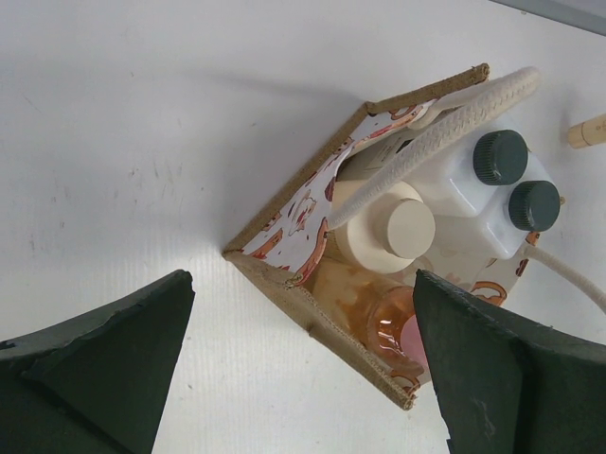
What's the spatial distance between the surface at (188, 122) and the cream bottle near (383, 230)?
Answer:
About 20.2 centimetres.
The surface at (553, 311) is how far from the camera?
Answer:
About 53.5 centimetres.
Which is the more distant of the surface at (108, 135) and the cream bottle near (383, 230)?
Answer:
The surface at (108, 135).
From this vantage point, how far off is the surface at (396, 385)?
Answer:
About 24.6 centimetres.
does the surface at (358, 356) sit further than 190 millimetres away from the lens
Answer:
Yes.
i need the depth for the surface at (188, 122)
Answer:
About 32.8 centimetres.
